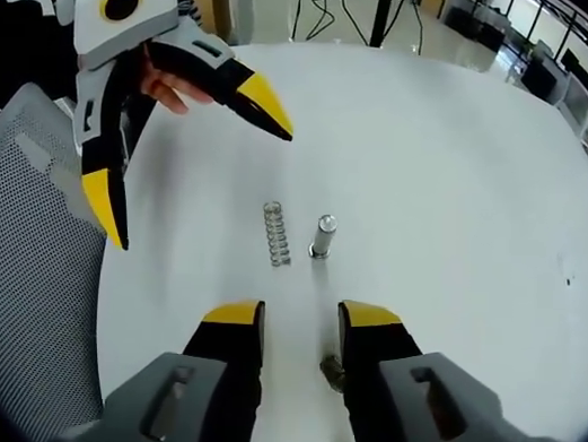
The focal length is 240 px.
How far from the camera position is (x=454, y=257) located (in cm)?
19.1

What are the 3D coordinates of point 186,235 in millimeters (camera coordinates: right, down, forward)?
(-93, 14, 194)

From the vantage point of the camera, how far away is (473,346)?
14.9 centimetres

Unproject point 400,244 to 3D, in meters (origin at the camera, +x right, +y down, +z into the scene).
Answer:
(0.094, 0.022, 0.196)

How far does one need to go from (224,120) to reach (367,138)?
0.172 m

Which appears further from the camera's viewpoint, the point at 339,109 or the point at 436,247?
the point at 339,109

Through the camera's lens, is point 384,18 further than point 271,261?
Yes

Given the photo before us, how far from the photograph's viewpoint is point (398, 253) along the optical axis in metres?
0.192

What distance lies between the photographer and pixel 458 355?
5.78 inches

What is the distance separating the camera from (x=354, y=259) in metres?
0.190

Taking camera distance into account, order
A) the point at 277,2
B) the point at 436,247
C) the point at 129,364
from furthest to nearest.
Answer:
the point at 277,2 → the point at 436,247 → the point at 129,364

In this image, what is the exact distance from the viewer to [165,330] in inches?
6.12

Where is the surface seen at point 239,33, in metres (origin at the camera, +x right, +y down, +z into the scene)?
(-0.492, -1.689, 1.638)

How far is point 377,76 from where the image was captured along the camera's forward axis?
12.55 inches

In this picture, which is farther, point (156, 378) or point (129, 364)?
point (129, 364)

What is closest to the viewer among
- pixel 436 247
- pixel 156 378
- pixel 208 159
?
pixel 156 378

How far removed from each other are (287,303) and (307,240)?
0.055m

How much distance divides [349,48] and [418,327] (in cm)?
46.0

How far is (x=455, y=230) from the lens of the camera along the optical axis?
20.4 cm

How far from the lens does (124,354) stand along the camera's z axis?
14.0 cm

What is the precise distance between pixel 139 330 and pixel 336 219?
196 millimetres

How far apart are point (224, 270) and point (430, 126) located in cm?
31.1

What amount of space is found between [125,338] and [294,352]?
0.141 meters
